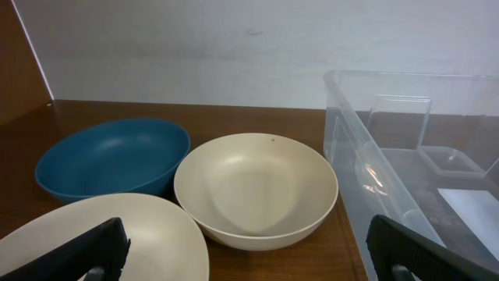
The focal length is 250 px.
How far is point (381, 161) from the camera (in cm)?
17.1
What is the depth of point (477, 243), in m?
0.284
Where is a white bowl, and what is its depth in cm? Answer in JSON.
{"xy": [255, 183], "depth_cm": 37.1}
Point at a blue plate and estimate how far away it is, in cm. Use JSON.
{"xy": [122, 156], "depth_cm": 42.6}
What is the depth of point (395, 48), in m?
0.538
